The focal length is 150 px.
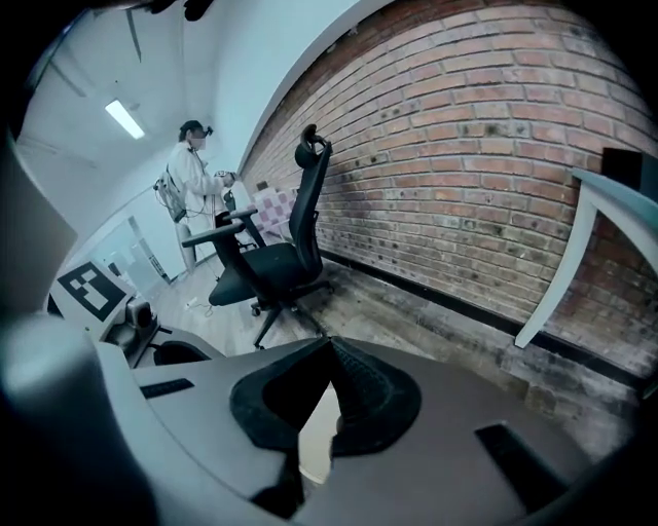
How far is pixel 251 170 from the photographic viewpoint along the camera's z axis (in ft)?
6.984

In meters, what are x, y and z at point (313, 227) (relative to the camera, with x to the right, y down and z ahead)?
(-0.097, -0.173, 0.794)

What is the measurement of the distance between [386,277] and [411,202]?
55.7cm

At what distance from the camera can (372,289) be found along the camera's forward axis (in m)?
1.053

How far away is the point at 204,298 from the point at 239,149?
2.075m

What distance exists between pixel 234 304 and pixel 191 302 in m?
0.973

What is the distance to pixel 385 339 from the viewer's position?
72.0 cm

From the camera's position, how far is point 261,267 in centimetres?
77.5

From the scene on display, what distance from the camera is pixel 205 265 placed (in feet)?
9.374

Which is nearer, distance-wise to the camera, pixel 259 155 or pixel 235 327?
pixel 235 327

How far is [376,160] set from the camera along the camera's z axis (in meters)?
0.655

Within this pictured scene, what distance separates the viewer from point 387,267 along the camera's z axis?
1.000 m

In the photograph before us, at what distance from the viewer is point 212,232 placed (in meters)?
0.442

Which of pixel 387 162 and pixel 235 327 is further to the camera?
pixel 235 327

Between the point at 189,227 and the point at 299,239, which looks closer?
the point at 299,239

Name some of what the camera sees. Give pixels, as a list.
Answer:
- brick wall (494, 134)

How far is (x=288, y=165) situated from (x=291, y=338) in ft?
4.633

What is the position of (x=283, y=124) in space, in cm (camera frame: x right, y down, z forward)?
(-39.4, -110.6, 99.1)
